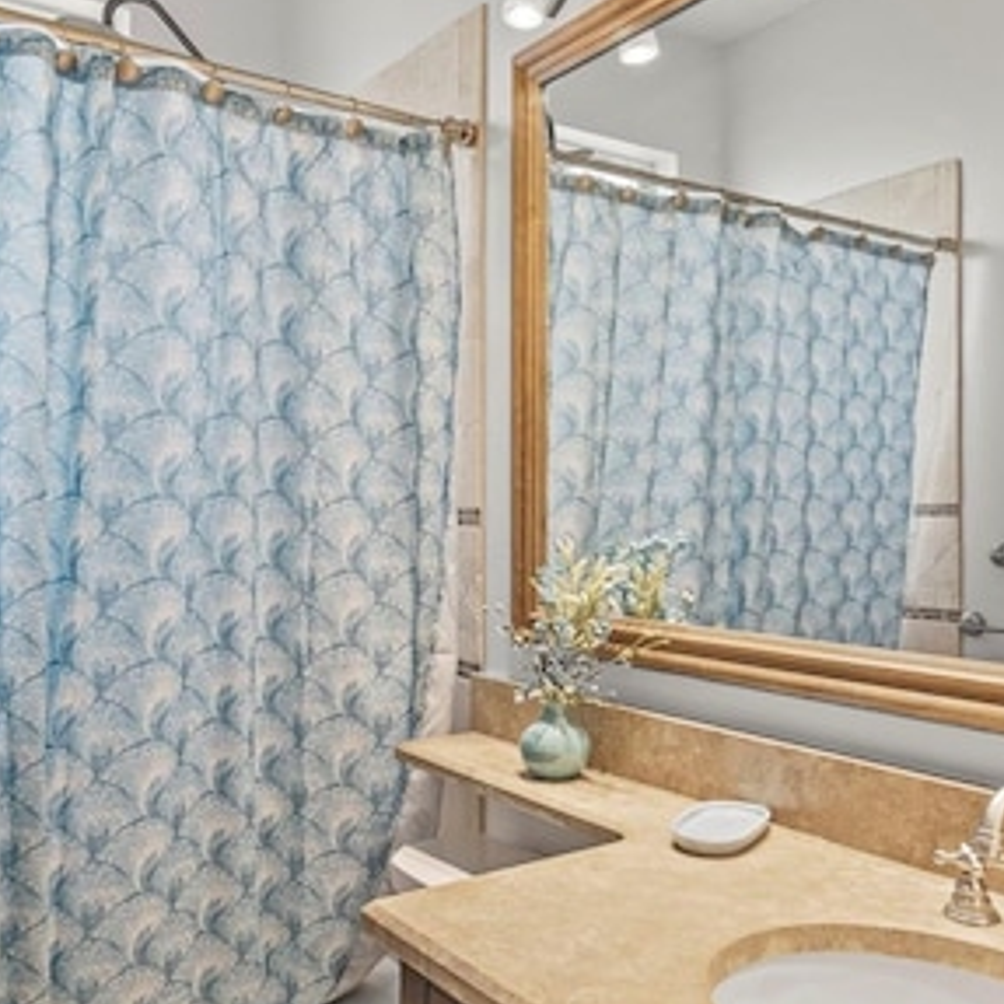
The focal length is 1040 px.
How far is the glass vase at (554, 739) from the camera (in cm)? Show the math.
Edges: (554, 704), (554, 782)
Real span ~ 11.0 cm
Span in the image = 782 - 704 = 78 px
Depth = focal length * real span / span in the image = 1040 * 11.0 / 78 = 146.7 cm
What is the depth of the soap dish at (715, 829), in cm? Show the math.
Edges: (670, 829), (770, 828)
Real span ~ 11.2 cm
Span in the image = sqrt((770 - 670)**2 + (829 - 828)**2) = 100 px
Depth = focal length * real span / span in the image = 1040 * 11.2 / 100 = 116.5 cm
